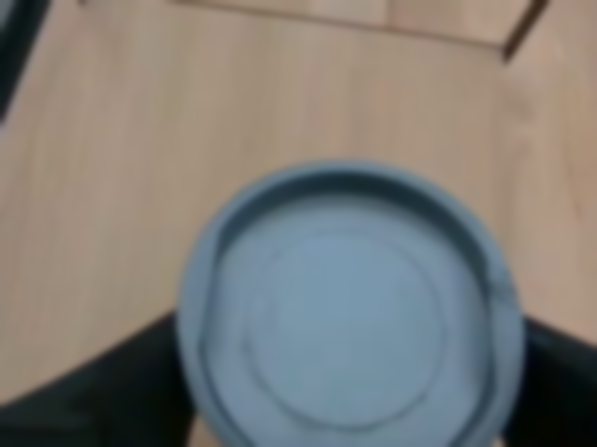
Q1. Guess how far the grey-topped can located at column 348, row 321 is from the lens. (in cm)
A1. Approx. 9.6 cm.

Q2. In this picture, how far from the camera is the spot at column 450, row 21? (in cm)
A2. Approx. 28.2 cm.

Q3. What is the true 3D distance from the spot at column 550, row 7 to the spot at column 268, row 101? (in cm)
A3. Approx. 19.2 cm.

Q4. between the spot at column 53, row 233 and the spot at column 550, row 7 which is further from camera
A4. The spot at column 550, row 7.

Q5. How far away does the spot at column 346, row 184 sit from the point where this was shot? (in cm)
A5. Approx. 10.7 cm.

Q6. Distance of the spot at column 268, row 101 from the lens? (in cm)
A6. Approx. 22.6 cm.

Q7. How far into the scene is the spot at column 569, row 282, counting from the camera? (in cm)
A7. Approx. 22.7 cm.

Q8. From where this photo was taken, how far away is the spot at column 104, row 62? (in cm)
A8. Approx. 25.2 cm.

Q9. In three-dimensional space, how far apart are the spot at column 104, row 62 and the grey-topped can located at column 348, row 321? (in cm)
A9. Approx. 21.9 cm.

